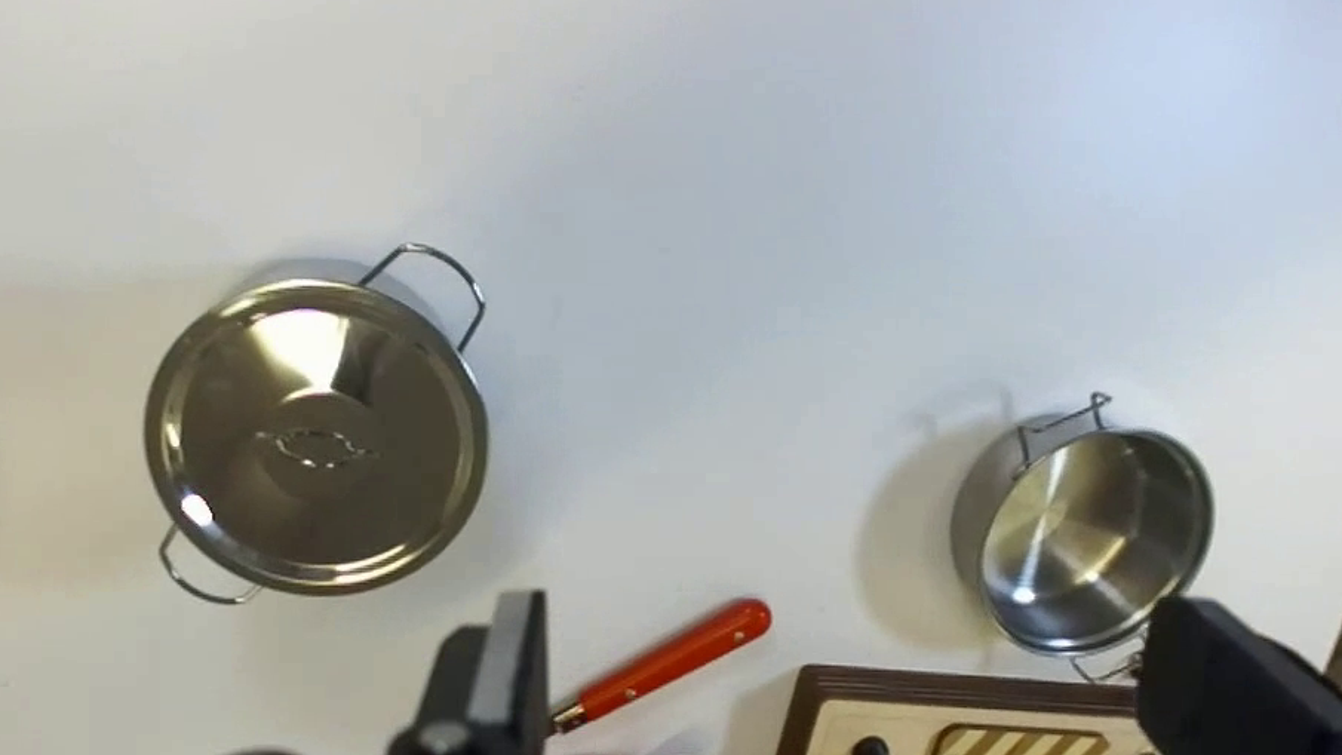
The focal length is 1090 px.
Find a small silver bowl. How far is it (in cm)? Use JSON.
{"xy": [1087, 539], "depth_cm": 43.9}
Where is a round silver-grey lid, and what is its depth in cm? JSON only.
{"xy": [316, 435], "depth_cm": 33.6}
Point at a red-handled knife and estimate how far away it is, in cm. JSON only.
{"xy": [672, 659], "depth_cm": 43.2}
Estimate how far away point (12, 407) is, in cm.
36.9
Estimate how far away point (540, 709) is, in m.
0.14
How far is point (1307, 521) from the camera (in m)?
0.47
